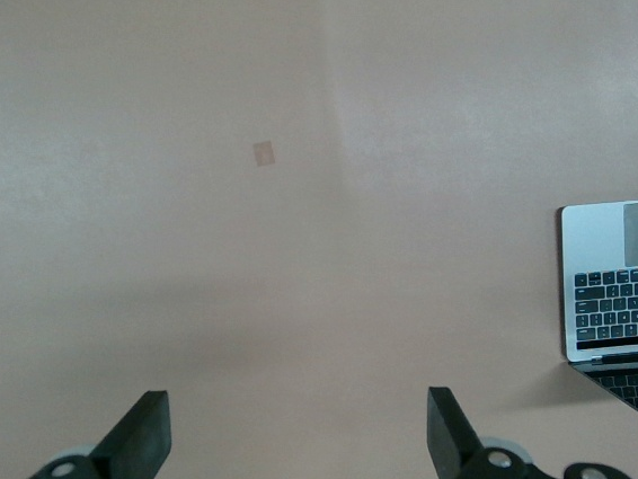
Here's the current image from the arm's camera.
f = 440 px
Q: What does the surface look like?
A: It is a plain, smooth, beige or light grey surface with a slight sheen.
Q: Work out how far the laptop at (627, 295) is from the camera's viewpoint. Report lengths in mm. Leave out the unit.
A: 570
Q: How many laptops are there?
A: There is one laptop, partly in view.
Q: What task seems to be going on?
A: No clear task is visible; the gripper is open and holding nothing in view.
